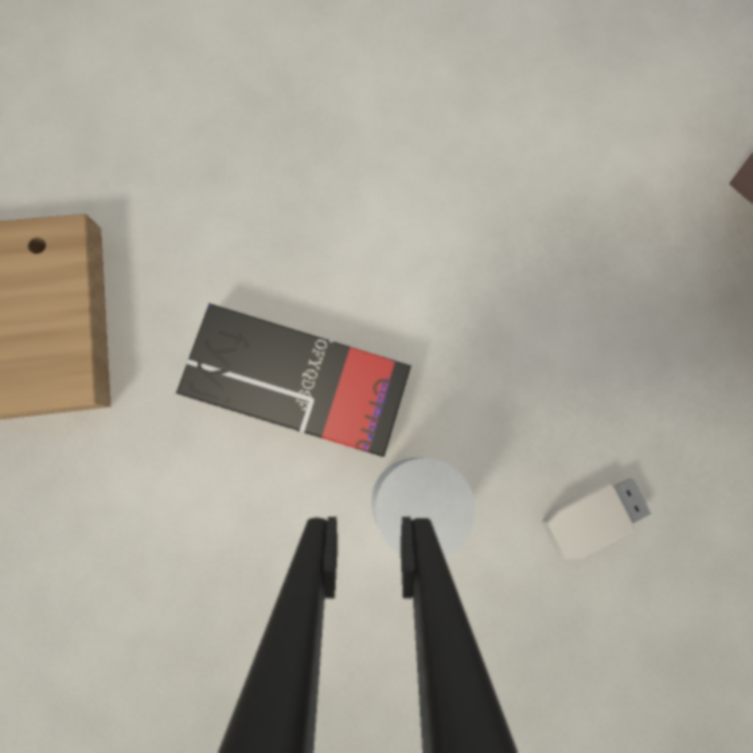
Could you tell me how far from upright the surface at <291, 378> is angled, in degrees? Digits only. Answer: 90
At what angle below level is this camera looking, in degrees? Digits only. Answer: 81
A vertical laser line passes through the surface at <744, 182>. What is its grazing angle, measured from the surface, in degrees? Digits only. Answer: 0
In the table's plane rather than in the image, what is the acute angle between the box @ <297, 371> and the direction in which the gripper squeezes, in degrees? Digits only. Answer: 17
